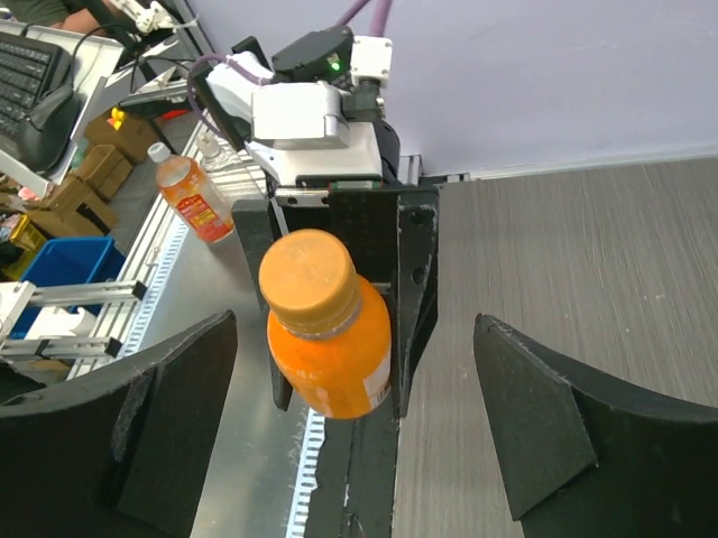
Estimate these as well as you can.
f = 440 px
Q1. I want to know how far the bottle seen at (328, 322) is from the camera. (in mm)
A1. 180 mm

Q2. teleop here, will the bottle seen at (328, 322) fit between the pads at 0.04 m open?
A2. No

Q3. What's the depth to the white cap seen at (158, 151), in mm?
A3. 713 mm

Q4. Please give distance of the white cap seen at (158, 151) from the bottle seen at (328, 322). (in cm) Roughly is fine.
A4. 66 cm

